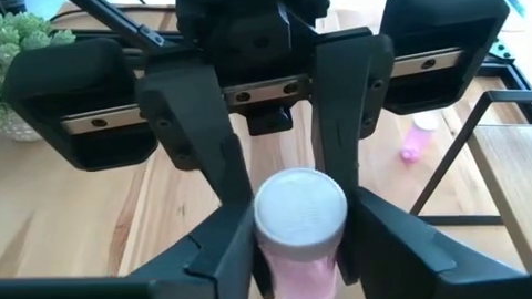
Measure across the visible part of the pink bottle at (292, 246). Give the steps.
True size ≈ 2.0 cm
Opposite edges: (261, 246), (337, 246)
Size in pixels = 337 - 261 = 76 px
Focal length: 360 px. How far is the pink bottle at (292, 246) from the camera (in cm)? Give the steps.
Depth = focal length × true size / size in pixels = 360 × 2.0 / 76 = 9.5 cm
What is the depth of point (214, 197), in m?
0.391
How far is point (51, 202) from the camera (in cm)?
38.1
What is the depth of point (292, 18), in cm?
14.2
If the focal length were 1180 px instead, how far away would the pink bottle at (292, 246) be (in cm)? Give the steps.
Depth = focal length × true size / size in pixels = 1180 × 2.0 / 76 = 31.1 cm
